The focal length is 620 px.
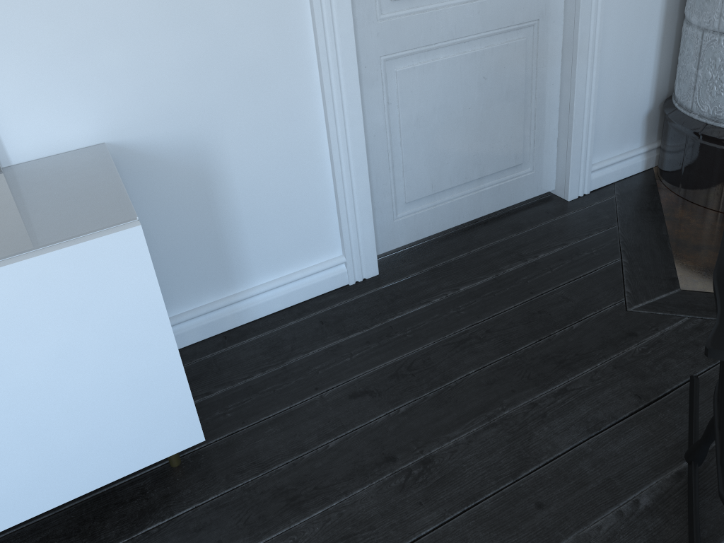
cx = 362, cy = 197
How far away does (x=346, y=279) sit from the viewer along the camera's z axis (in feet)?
7.35

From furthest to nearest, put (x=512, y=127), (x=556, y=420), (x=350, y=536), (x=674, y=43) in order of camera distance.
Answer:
(x=674, y=43) > (x=512, y=127) > (x=556, y=420) > (x=350, y=536)

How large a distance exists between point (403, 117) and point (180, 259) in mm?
892

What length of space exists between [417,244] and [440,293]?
0.33m

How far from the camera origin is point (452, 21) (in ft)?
7.02

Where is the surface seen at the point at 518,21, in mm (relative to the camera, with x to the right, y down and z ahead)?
(571, -641, 2271)

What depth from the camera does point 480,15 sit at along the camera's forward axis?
2.18 metres

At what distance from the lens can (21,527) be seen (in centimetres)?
150

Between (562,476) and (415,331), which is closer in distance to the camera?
(562,476)

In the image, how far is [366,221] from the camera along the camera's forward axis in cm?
218

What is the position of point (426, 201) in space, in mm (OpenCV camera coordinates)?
(248, 15, 2391)

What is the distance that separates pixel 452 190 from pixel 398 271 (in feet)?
1.29

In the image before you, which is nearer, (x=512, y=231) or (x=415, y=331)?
(x=415, y=331)

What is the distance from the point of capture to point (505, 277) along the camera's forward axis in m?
2.20

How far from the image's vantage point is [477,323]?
2004mm

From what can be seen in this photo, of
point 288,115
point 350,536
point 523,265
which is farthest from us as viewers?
point 523,265

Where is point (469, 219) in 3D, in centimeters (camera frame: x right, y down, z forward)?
(43, 9, 252)

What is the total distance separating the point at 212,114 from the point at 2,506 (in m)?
1.07

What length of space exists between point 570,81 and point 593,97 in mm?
134

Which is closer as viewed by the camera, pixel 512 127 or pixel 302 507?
pixel 302 507

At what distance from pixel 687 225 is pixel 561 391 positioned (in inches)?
41.8

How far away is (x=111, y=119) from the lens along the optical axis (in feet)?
5.53

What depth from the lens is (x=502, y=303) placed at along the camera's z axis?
81.6 inches
